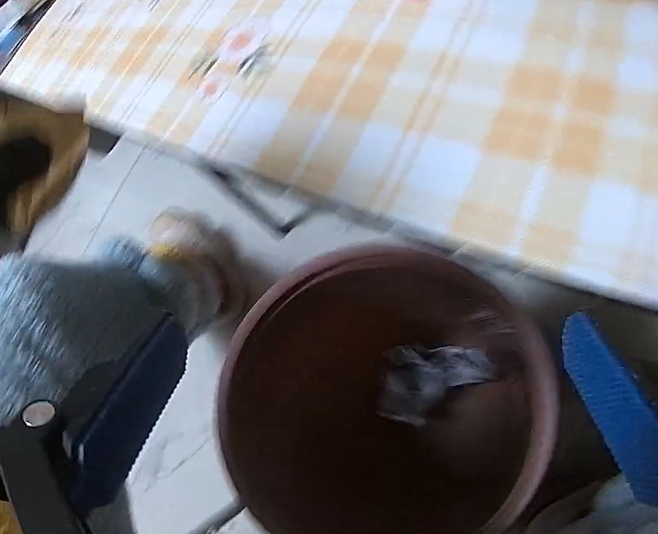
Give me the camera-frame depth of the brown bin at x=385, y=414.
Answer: 51.5 centimetres.
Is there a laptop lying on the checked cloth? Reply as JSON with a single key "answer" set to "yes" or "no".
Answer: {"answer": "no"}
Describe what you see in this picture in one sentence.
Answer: Your gripper is above a round brown bin with a crumpled, silvery-grey item inside, next to a table-like surface covered with a yellow and white checked floral cloth, and a person's leg and foot are on the pale floor to the left.
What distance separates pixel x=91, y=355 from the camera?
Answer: 38.9 centimetres.
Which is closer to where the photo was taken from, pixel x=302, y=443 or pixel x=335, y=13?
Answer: Pixel x=335, y=13.
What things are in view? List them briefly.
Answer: brown bin, crumpled silvery item, checked floral cloth, person's leg and foot, tiled floor, blue gripper fingers
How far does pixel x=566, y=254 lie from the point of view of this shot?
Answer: 16.0 centimetres.
